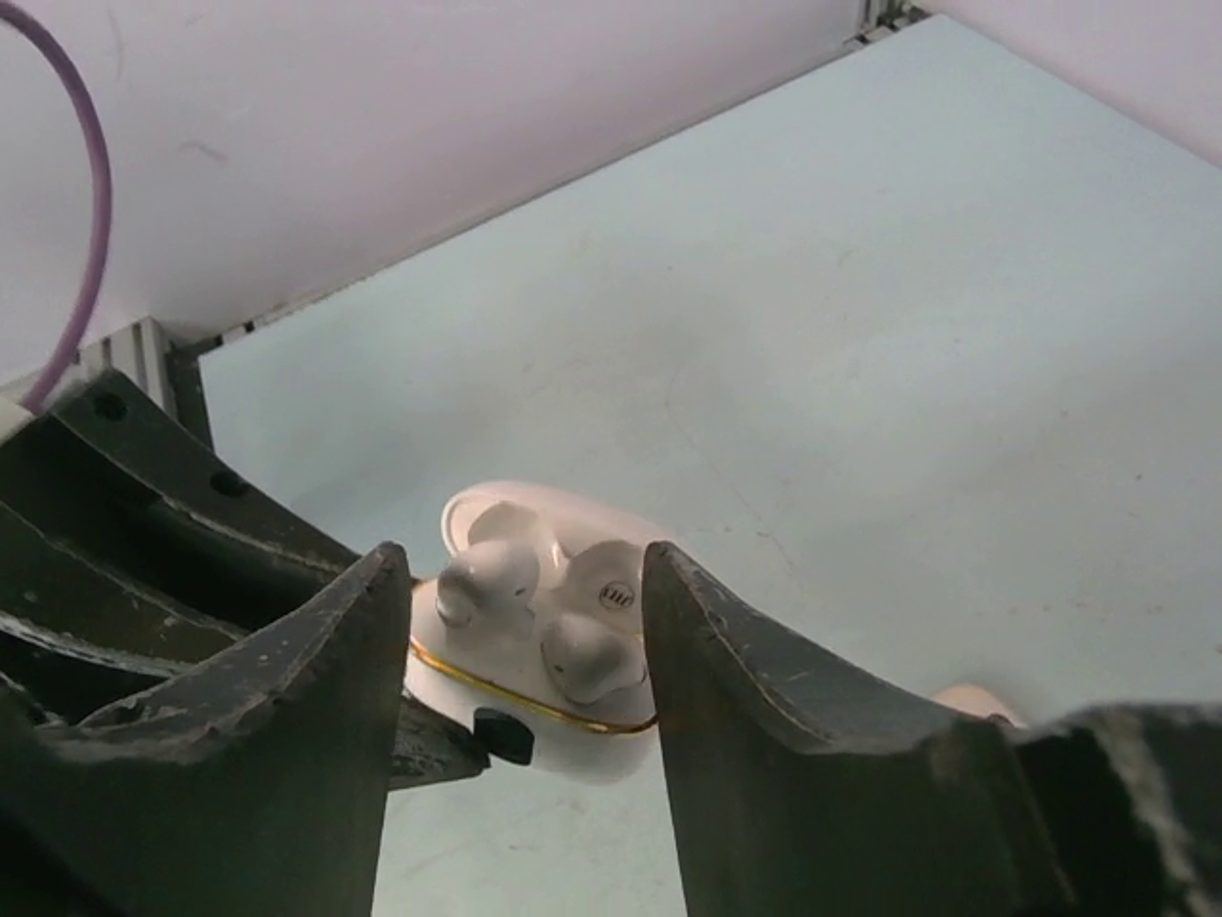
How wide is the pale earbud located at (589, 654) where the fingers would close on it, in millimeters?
15 millimeters
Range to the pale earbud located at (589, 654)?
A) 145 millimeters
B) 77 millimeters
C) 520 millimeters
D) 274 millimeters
A
